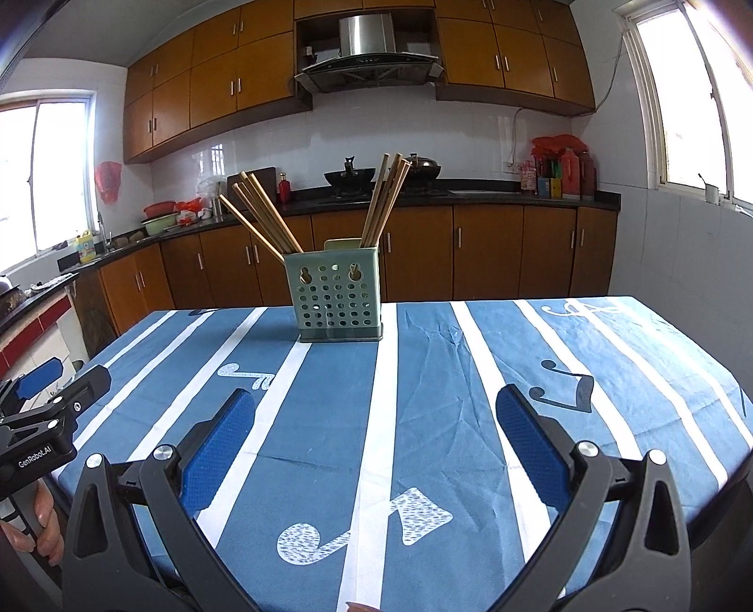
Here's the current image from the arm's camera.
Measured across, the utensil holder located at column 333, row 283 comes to 130 millimeters.
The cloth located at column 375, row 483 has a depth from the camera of 215 millimeters.
